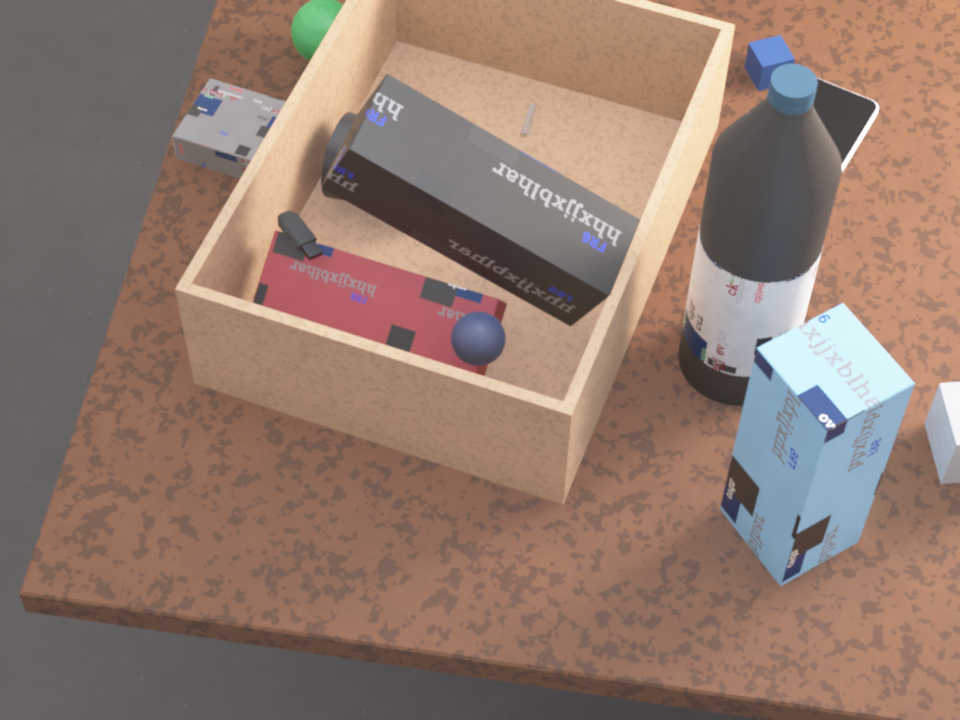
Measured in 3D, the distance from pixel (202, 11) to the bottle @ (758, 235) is 1.43 meters.
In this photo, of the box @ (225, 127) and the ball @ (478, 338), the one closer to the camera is the ball.
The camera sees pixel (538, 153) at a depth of 1.57 meters.
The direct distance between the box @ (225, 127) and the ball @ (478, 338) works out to 0.34 meters.
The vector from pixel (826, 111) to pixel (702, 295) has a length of 0.32 meters.
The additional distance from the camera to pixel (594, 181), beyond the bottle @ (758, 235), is 0.29 meters.
